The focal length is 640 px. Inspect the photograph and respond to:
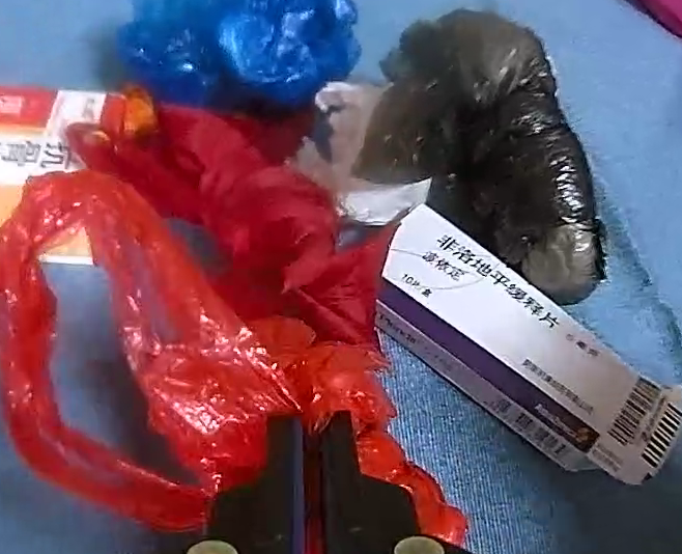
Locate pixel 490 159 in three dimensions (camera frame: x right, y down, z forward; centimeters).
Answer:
(5.2, -4.0, 21.2)

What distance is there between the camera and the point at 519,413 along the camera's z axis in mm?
191

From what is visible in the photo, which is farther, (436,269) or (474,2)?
(474,2)

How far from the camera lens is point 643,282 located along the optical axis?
252mm

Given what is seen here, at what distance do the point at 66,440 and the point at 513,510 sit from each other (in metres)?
0.133

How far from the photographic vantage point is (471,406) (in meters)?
0.205

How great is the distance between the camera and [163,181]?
0.196m

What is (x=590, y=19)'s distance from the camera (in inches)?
16.15

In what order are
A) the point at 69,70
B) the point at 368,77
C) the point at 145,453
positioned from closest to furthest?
the point at 145,453, the point at 69,70, the point at 368,77

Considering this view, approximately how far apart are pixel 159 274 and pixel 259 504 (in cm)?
5.6

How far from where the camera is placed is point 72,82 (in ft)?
0.873

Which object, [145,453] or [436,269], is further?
[436,269]

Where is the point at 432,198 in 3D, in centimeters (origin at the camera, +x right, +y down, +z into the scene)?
(3.2, -2.7, 21.8)

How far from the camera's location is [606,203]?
0.275 metres

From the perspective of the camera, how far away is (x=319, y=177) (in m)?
0.211

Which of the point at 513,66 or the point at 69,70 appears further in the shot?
the point at 69,70

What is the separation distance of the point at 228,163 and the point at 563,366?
12.1 centimetres

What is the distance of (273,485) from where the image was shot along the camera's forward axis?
3.63 inches

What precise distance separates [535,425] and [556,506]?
0.093 ft

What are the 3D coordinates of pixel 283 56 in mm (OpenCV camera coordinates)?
(-21, -85, 235)

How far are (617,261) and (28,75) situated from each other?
279 millimetres

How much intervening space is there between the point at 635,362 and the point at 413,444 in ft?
0.327

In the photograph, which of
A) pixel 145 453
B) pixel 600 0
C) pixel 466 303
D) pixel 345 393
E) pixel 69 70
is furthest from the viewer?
pixel 600 0
